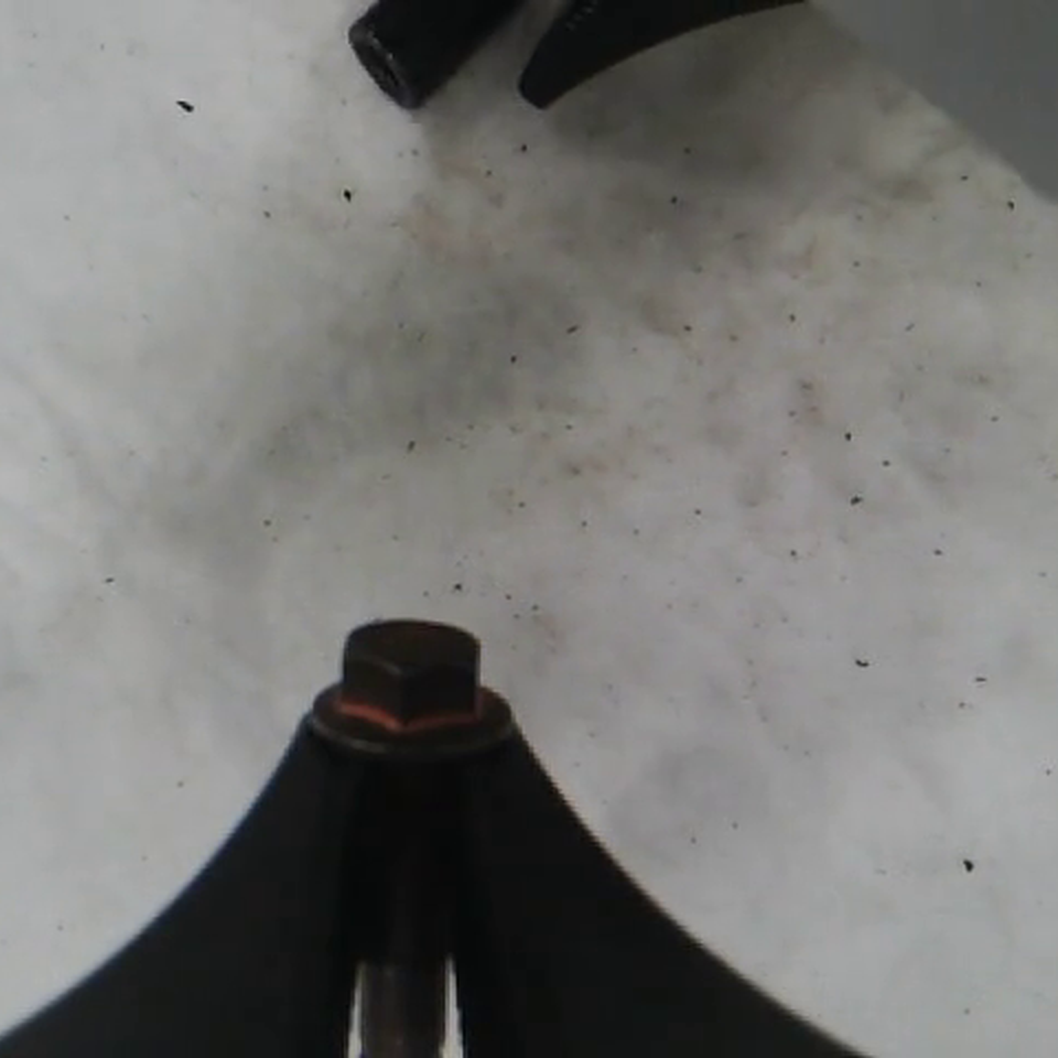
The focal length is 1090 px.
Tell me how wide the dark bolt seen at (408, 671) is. 13 mm, roughly.
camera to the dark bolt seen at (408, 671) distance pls 102 mm from the camera.
